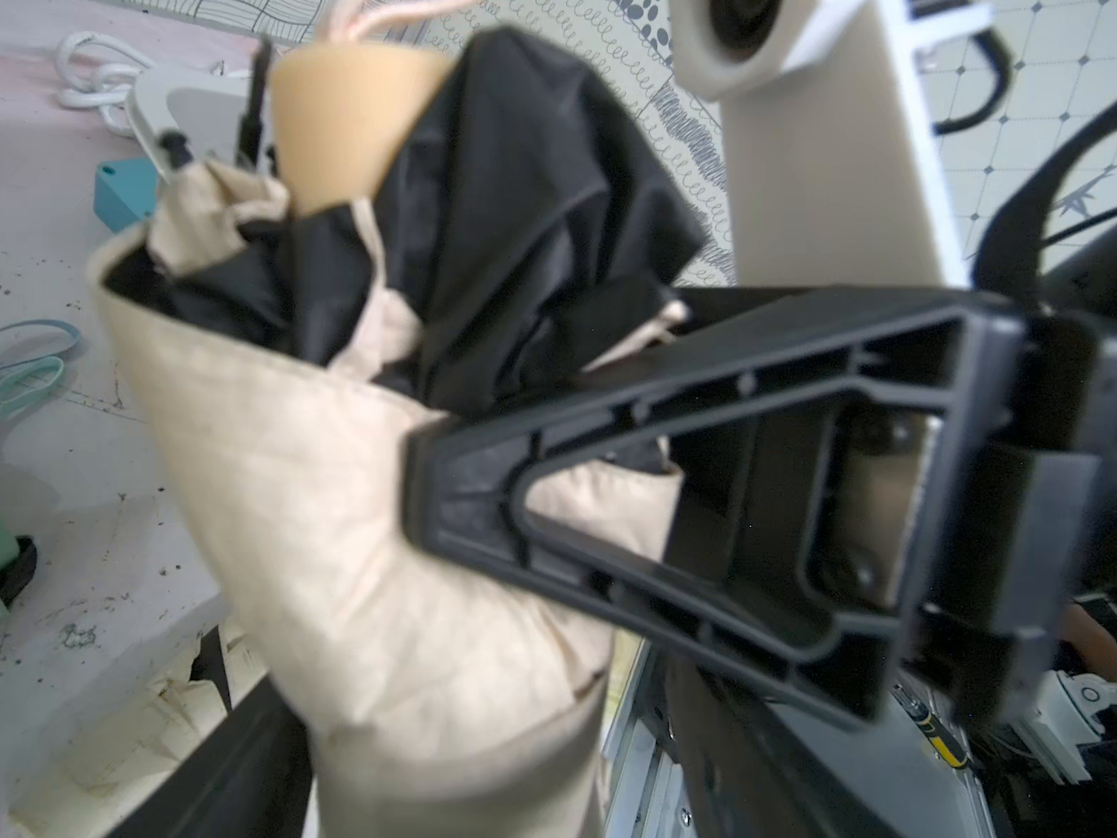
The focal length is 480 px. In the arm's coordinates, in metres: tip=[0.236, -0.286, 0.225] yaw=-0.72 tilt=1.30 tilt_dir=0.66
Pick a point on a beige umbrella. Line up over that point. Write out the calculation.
Beige umbrella: at (343, 538)
Where the gripper would land: (499, 669)
Gap right in the image ≈ -0.043 m
Gap up in the image ≈ 0.001 m
Image right, in the arm's axes = (cos(yaw), sin(yaw)) = (cos(-0.72), sin(-0.72)) = (0.752, -0.659)
Image up, in the arm's axes = (-sin(yaw), cos(yaw)) = (0.659, 0.752)
Move = gap right × image right + gap up × image up = -0.043 × (0.752, -0.659) + 0.001 × (0.659, 0.752) = (-0.032, 0.029) m
Goal = tip + move = (0.236, -0.286) + (-0.032, 0.029) = (0.204, -0.257) m
Length of the move = √((-0.032)² + 0.029²) = 0.043 m
Lined up already (within 0.02 m)? 0.043 ≥ 0.02, so no
